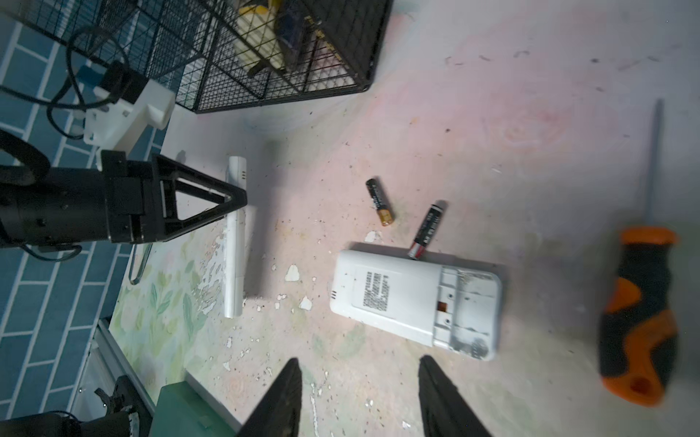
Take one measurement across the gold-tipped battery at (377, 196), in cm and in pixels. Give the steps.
Real size ≈ 4.4 cm
Edge pixels: (370, 178), (388, 225)
Apparent size = √((388 − 370)² + (225 − 178)²) = 50 px
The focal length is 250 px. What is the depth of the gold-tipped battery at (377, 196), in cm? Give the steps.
Distance = focal length × real size ÷ apparent size = 250 × 4.4 ÷ 50 = 22.0 cm
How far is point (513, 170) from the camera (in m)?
0.175
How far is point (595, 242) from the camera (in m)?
0.146
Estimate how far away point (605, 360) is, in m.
0.123
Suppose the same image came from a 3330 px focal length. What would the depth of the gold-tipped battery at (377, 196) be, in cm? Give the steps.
Distance = focal length × real size ÷ apparent size = 3330 × 4.4 ÷ 50 = 293.0 cm
